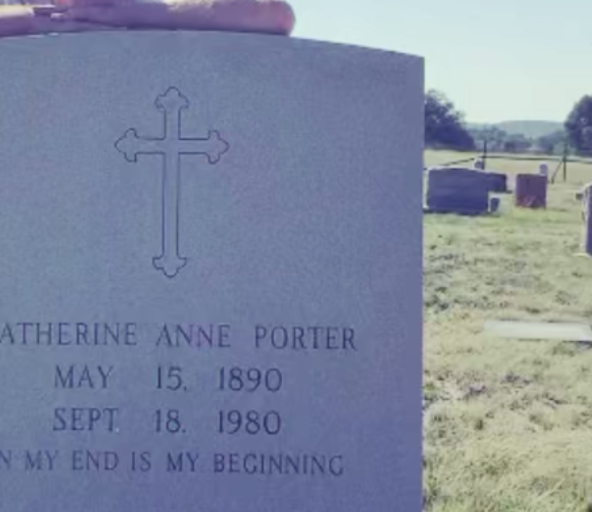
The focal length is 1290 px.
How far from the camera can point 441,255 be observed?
17147 mm

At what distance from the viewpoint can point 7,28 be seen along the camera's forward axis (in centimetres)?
345

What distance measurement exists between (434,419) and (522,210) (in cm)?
2151

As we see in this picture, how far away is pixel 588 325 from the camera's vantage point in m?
11.5

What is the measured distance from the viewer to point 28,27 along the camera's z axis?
3481mm

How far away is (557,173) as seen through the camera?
53084 mm

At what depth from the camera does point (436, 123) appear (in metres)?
62.3

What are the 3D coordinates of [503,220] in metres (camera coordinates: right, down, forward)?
(3.90, -0.66, 25.10)

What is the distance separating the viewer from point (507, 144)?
233 ft

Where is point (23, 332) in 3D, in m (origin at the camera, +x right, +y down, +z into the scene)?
(-0.70, 0.20, 3.28)

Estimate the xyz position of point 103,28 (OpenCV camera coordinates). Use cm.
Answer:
(-51, -60, 343)

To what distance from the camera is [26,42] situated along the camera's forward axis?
3.31 meters

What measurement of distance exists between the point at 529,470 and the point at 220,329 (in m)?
3.39

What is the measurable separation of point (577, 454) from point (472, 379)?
1.99 m

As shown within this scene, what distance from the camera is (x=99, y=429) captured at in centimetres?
330
